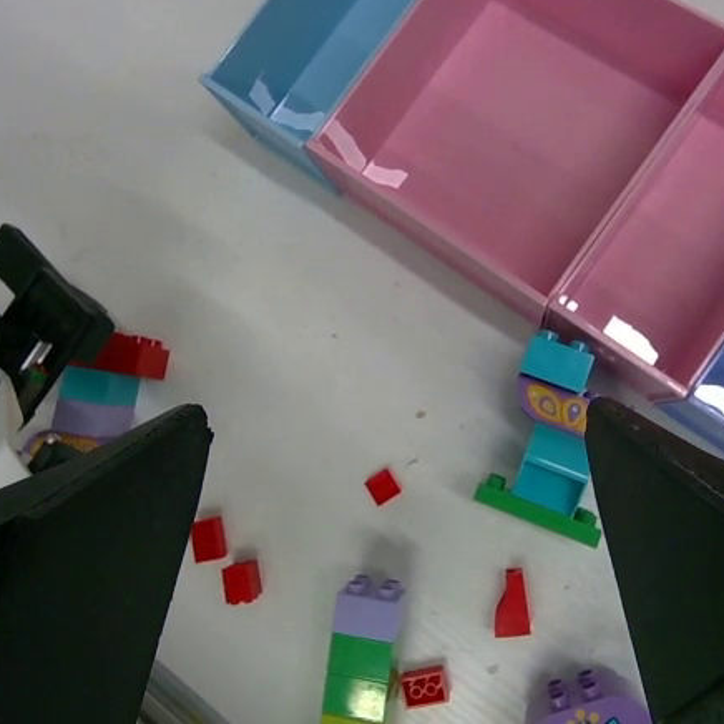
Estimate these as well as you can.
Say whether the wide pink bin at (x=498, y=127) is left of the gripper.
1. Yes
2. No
2

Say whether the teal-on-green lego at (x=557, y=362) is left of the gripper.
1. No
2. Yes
1

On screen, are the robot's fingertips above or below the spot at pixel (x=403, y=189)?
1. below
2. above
1

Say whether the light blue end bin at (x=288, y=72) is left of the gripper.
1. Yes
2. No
1

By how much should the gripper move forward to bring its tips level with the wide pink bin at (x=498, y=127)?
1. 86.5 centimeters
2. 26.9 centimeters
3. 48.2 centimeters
2

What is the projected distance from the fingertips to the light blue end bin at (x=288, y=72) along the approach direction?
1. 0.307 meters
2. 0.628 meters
1

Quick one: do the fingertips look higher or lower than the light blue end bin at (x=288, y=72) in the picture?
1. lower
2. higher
1

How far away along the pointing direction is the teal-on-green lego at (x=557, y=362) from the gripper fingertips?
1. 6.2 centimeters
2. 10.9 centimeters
2

